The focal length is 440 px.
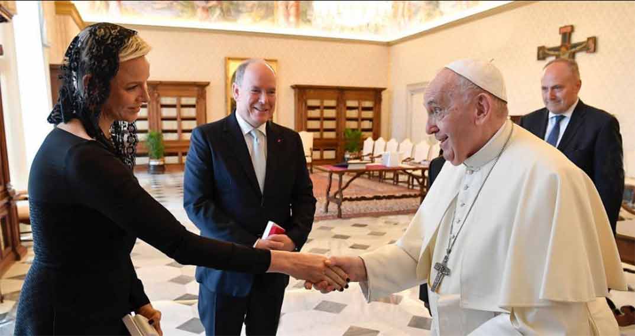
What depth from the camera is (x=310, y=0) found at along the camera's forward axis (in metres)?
13.6

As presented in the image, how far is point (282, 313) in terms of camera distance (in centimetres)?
352

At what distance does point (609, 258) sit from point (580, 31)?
874 centimetres

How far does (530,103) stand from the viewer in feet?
32.2

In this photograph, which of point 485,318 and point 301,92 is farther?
point 301,92

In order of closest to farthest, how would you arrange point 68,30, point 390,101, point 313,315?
point 313,315 → point 68,30 → point 390,101

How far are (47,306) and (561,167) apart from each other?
5.25 ft

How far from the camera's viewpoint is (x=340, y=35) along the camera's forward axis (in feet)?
47.2

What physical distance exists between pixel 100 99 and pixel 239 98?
94 cm

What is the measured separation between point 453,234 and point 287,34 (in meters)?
12.8

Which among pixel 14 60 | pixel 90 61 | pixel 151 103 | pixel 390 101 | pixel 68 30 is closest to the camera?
pixel 90 61

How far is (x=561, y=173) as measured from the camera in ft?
4.63

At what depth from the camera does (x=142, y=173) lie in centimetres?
1227

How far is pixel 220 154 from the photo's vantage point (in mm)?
2016

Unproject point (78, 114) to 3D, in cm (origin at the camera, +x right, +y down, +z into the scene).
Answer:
(-67, -15, 122)

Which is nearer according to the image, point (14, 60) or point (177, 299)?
point (177, 299)

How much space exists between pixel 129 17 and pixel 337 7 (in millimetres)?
5931

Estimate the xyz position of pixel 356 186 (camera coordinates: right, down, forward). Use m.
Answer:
(0.86, 0.40, 9.59)

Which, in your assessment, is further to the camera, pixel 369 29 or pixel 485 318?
pixel 369 29

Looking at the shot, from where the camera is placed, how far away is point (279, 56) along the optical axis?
1375 centimetres

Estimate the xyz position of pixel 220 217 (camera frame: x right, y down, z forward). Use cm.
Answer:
(-44, 22, 196)

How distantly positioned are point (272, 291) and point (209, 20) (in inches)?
492

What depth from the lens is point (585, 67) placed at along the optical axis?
857cm
